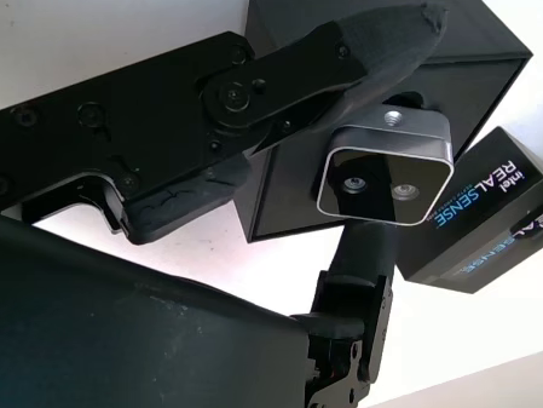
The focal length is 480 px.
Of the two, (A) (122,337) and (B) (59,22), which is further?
(B) (59,22)

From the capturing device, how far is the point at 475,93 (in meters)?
0.162

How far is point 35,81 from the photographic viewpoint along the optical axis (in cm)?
15.1

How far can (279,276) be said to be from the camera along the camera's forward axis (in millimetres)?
302

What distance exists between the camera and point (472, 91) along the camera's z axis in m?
0.160

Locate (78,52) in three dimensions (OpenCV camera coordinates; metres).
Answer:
(-0.061, -0.047, 0.149)

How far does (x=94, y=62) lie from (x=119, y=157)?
0.088m

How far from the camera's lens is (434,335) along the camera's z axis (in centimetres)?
52.0

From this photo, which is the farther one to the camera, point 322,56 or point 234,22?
point 234,22

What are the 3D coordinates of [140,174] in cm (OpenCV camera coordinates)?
(-2.2, -0.5, 8.1)

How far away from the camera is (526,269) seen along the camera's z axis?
445 millimetres

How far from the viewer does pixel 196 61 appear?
0.088 metres

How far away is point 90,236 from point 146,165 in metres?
0.148

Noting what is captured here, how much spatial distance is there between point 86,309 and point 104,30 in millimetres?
114

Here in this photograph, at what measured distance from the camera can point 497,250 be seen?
0.896 ft

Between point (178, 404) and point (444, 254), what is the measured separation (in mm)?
217

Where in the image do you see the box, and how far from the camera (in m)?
[472, 42], 0.149 m

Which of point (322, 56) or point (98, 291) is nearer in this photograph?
point (98, 291)
